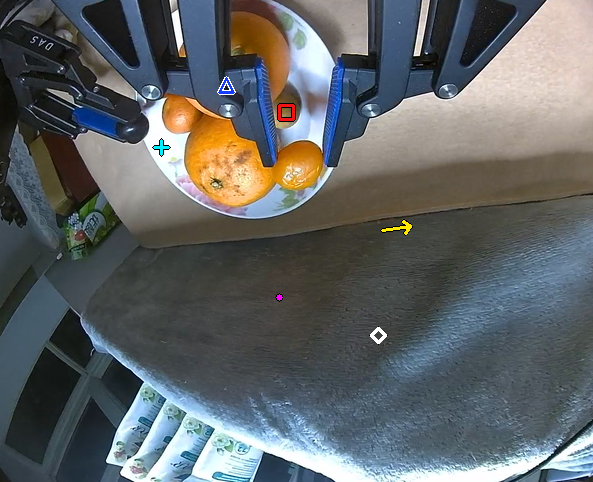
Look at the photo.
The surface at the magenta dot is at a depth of 0.17 metres.
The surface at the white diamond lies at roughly 0.12 metres from the camera.
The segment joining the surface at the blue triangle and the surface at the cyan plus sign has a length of 0.17 metres.
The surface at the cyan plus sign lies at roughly 0.20 metres from the camera.
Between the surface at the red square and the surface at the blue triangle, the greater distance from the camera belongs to the surface at the red square.
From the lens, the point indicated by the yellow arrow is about 0.16 metres away.
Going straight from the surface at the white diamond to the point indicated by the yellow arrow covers 0.08 metres.
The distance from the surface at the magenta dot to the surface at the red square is 0.12 metres.
